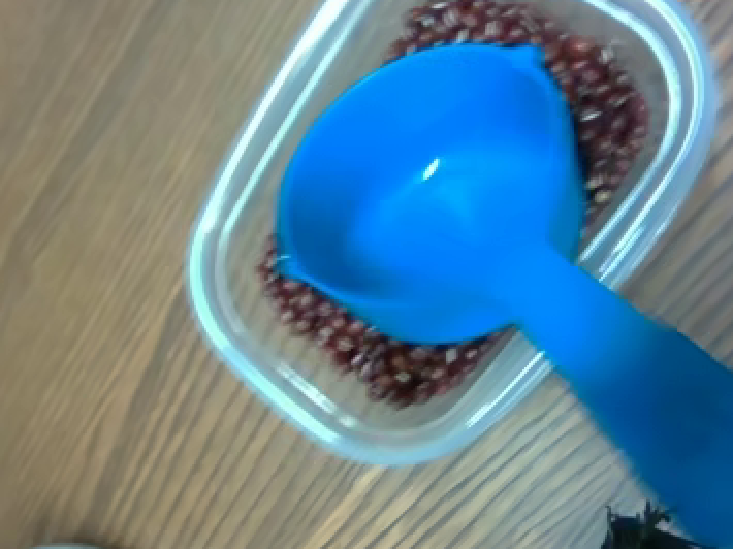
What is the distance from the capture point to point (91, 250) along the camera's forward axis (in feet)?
1.063

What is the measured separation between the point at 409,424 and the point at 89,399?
18.9 centimetres

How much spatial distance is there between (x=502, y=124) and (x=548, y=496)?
0.143 metres

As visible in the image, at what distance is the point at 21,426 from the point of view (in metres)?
0.342

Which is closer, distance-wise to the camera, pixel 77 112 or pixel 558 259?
pixel 558 259

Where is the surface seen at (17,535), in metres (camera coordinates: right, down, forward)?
(-0.196, 0.147, 0.347)

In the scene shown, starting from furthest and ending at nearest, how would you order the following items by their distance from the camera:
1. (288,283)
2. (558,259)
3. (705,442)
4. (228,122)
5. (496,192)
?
(228,122) → (288,283) → (496,192) → (558,259) → (705,442)

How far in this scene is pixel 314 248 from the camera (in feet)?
0.700

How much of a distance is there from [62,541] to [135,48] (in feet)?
0.852

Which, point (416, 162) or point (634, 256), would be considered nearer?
point (634, 256)

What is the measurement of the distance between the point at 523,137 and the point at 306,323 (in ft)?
0.317

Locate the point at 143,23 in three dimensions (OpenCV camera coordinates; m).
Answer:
(-0.105, -0.119, 0.310)

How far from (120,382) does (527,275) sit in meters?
0.216

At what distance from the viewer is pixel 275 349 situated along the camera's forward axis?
0.229 m

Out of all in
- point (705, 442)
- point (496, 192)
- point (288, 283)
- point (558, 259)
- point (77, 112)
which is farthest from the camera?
point (77, 112)

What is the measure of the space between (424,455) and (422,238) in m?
0.072

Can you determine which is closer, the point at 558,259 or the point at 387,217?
the point at 558,259

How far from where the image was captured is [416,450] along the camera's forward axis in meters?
0.205

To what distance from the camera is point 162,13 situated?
1.005 feet

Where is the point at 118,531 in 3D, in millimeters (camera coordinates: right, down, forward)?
(-128, 133, 326)

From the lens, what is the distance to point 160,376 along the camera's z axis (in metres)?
0.315

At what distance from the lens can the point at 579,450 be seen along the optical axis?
262mm

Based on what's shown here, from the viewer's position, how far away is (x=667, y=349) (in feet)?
0.589
